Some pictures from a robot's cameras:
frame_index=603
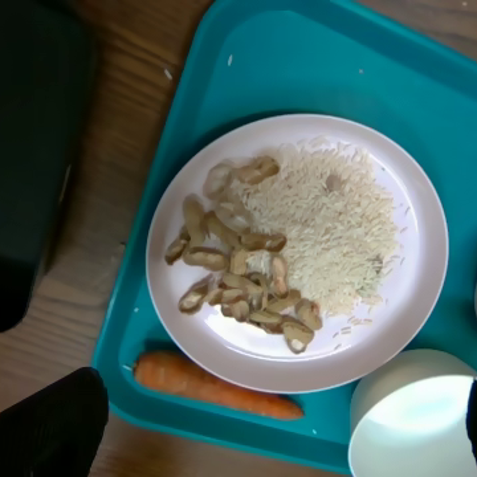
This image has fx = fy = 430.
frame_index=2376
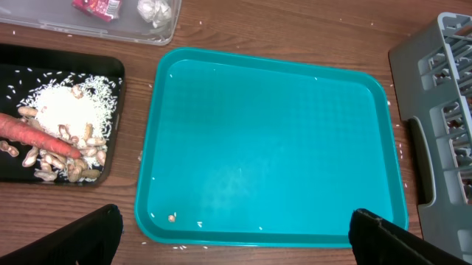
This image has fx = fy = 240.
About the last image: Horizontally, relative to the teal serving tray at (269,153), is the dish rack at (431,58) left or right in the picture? right
